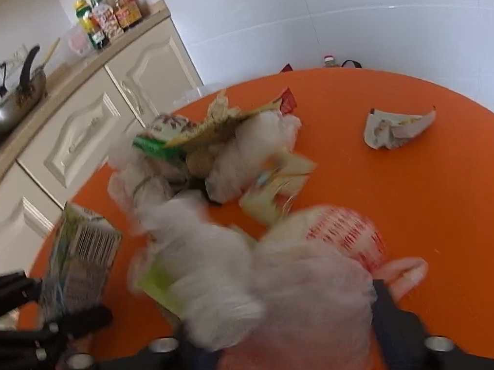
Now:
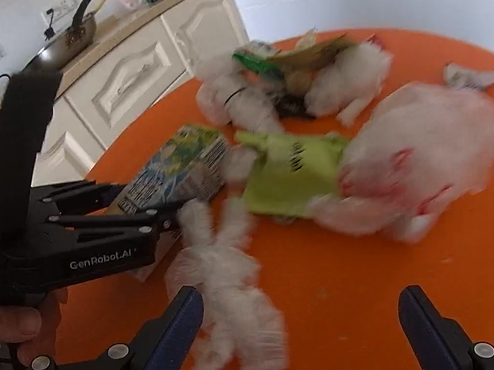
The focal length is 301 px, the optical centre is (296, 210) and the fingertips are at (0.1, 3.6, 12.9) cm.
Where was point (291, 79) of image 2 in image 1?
[191, 162]
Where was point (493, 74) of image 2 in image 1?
[423, 119]
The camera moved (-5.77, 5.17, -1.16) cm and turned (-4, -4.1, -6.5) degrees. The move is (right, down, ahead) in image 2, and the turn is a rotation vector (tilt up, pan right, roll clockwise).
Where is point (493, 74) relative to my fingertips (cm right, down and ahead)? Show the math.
In image 1: (423, 119)
Lens distortion: too large to triangulate
Estimated depth ≈ 21.6 cm
Right of the camera ≈ 18.5 cm
Down from the camera ≈ -12.8 cm
From the fingertips = (right, down, depth) − fingertips = (18.5, -12.8, 21.6) − (0.1, 3.6, 12.9) = (18.4, -16.4, 8.7) cm
Between the fingers? no
